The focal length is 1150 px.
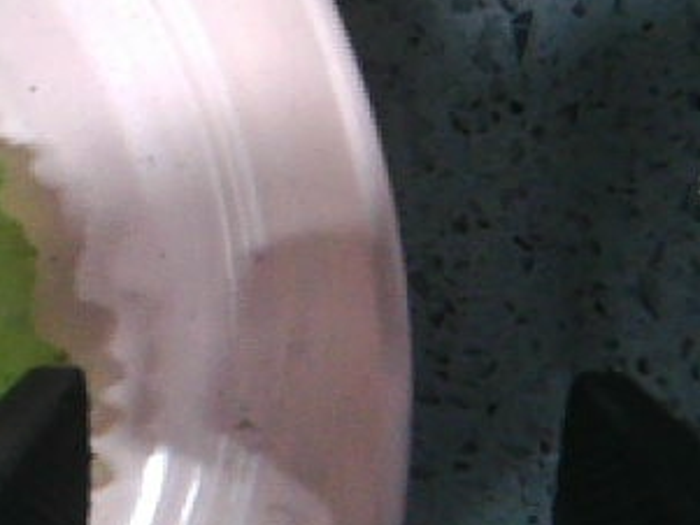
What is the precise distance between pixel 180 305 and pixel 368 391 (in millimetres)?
28

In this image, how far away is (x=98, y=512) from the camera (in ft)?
0.47

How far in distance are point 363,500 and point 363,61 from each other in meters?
0.05

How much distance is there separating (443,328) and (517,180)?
0.066 ft

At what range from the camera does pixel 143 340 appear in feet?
0.45

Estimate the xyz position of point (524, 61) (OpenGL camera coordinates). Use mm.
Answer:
(20, 24, -134)

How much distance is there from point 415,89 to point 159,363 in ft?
0.14

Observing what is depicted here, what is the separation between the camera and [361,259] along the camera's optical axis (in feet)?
0.37

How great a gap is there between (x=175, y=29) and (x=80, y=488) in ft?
0.16

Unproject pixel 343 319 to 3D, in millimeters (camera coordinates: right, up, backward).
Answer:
(-1, -6, -115)

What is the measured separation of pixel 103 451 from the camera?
14.1cm

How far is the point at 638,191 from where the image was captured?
0.446ft

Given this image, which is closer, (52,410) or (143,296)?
(52,410)

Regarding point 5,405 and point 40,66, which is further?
point 40,66

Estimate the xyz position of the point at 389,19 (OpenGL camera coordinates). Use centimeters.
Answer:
(0.5, 2.8, -13.3)

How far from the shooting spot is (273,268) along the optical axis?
0.12 meters

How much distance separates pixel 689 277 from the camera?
0.450 feet

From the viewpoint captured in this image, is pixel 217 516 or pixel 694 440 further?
pixel 217 516

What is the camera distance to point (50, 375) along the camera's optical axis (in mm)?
115

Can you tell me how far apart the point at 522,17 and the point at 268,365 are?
50 mm

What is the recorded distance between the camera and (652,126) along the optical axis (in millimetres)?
135
